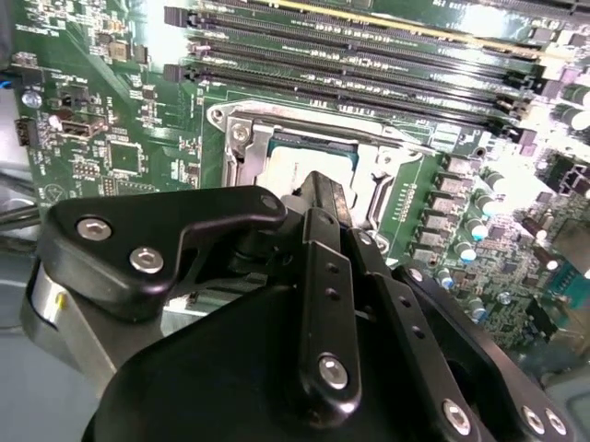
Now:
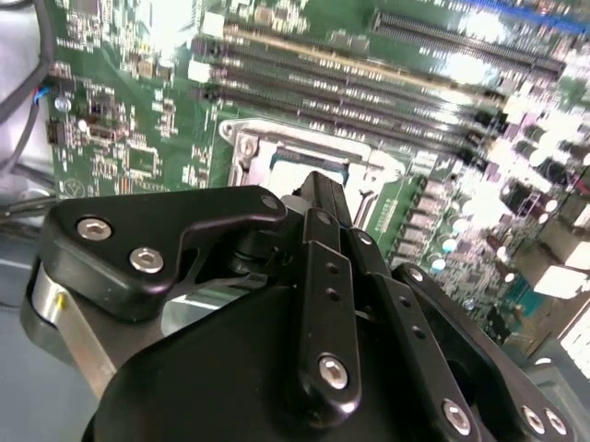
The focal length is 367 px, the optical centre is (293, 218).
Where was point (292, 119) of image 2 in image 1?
[289, 96]
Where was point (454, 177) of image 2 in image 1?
[482, 151]
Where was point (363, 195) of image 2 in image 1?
[377, 180]
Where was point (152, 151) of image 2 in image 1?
[135, 146]
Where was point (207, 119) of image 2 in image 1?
[193, 104]
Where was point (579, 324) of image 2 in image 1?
out of view
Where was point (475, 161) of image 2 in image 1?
[506, 130]
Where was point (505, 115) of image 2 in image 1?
[543, 69]
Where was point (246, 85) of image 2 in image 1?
[234, 60]
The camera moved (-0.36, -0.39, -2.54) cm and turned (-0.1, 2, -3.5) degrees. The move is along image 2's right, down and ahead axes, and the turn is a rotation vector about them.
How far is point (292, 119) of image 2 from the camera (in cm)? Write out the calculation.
In image 1: (289, 96)
Lens distortion: small
Without the rotation = (289, 96) rotated by (0.1, -2, 3.5) degrees = (284, 95)
Shift in y = 95 − 119 = -24 px
Pixels from centre = 95 − 218 = -123 px
Depth = (focal length × move down − pixels from centre × move ahead) ÷ shift = (367 × (-0.39) − (-123) × (-2.54)) ÷ (-24) = (-143.13 − 312.42) ÷ (-24) = -455.55 ÷ (-24) = 19.0 cm
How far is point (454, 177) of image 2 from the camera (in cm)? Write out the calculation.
In image 1: (482, 151)
Lens distortion: small
Without the rotation = (482, 151) rotated by (0.1, -2, 3.5) degrees = (470, 163)
Shift in x = 470 − 454 = 16 px
Pixels from centre = 470 − 293 = 177 px
Depth = (focal length × move right − pixels from centre × move ahead) ÷ shift = (367 × (-0.36) − 177 × (-2.54)) ÷ 16 = (-132.12 − (-449.58)) ÷ 16 = 317.46 ÷ 16 = 19.8 cm
